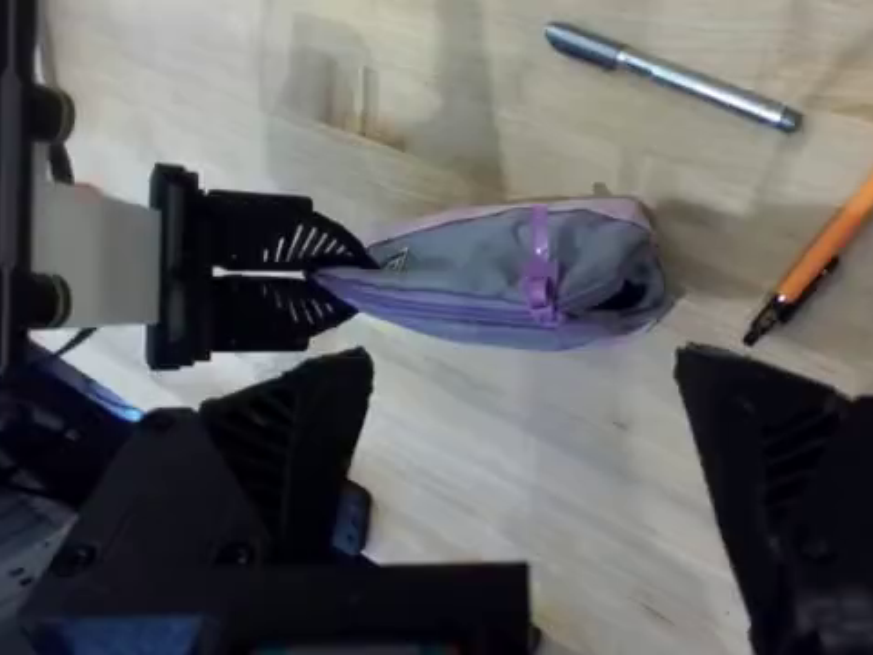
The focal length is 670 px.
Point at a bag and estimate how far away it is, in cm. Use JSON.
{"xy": [473, 290], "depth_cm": 33.3}
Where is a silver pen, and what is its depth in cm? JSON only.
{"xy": [668, 77], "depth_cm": 34.2}
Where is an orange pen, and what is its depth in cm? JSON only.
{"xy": [848, 217], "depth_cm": 32.1}
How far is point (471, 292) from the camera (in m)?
0.332
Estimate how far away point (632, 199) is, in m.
0.376
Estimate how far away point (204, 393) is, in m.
0.641
